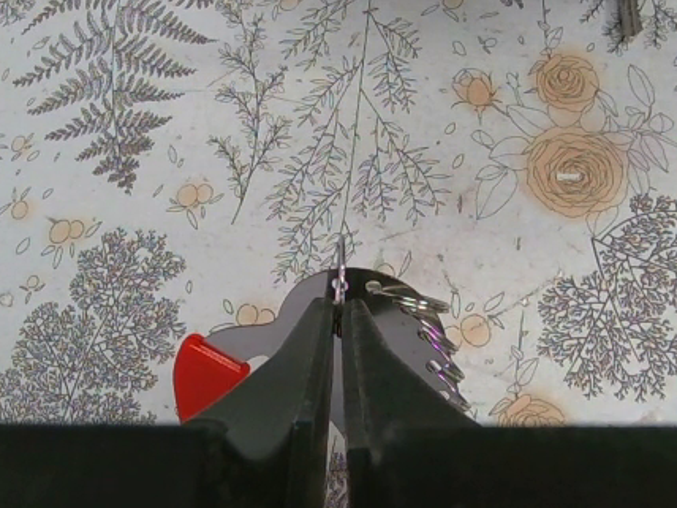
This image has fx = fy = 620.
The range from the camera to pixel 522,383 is 9.1 inches.
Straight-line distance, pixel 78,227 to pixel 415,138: 6.0 inches.
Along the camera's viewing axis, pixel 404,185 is 10.1 inches out.
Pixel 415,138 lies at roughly 10.3 inches from the camera.
